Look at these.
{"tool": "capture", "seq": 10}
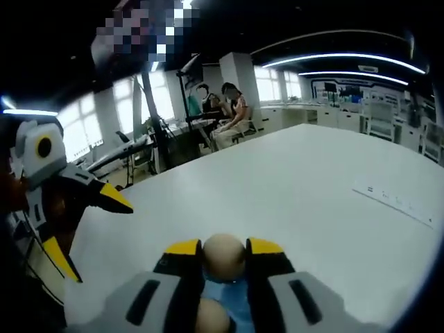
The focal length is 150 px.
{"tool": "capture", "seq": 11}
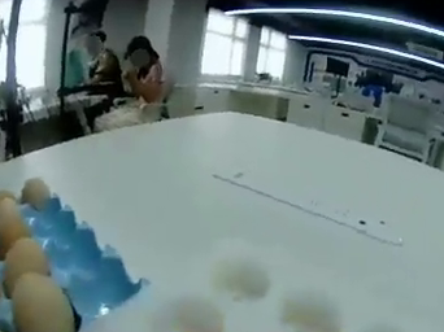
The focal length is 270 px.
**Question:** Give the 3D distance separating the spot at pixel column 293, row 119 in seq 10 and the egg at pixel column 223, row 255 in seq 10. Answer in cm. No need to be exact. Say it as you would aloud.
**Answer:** Three hundred twenty-eight centimetres.

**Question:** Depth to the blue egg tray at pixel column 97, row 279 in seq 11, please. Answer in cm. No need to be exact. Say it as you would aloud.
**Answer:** Seventeen centimetres.

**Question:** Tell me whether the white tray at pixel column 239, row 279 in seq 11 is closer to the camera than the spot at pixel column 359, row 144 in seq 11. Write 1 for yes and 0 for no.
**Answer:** 1

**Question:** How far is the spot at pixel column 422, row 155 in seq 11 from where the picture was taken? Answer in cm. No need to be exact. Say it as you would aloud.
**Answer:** One hundred eighty-seven centimetres.

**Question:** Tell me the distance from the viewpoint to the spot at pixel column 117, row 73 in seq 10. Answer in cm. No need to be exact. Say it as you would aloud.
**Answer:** Two hundred sixty centimetres.

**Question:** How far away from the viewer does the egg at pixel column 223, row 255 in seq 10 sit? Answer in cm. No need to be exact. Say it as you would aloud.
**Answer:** Ten centimetres.

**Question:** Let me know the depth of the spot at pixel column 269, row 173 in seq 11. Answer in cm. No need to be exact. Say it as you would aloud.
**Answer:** Forty-six centimetres.

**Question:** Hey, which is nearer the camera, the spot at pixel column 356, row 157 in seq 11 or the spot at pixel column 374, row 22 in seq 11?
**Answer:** The spot at pixel column 356, row 157 in seq 11.

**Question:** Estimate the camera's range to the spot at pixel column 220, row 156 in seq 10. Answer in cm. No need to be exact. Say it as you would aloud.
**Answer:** Forty-nine centimetres.

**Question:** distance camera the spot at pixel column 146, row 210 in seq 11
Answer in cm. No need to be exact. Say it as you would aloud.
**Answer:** Thirty-two centimetres.

